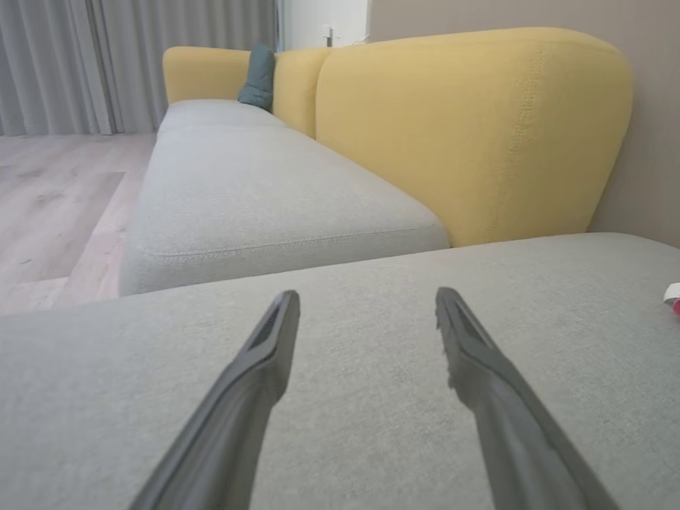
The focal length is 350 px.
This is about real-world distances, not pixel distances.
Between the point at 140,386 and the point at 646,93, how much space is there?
90.6 centimetres

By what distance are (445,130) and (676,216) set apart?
0.467m

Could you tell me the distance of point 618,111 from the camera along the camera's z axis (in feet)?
1.962

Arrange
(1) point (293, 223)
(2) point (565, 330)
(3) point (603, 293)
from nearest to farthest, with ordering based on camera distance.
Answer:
(2) point (565, 330)
(3) point (603, 293)
(1) point (293, 223)

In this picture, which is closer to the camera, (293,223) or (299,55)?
(293,223)

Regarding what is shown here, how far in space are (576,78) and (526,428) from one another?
67.8 cm

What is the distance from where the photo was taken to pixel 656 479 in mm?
172

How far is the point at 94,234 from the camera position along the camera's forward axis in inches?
51.79

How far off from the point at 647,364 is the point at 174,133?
4.510 ft

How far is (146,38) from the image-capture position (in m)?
2.998

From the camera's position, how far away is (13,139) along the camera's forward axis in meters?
2.800

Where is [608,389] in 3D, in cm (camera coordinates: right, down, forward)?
(19.4, 9.7, 22.8)

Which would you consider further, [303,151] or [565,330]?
[303,151]

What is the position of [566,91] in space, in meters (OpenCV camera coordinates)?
(0.371, -0.270, 0.542)

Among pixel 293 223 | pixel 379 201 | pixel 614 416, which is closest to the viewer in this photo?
pixel 614 416

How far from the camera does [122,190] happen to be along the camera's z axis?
1788mm

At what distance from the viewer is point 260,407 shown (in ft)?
0.244

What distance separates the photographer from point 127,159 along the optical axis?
2366mm

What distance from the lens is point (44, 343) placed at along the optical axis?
0.275 metres

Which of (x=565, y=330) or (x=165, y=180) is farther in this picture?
(x=165, y=180)

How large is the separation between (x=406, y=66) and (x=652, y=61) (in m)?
0.496

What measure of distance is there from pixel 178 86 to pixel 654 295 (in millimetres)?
2827

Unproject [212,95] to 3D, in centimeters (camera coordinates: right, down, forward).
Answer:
(-88.3, -110.4, 249.4)
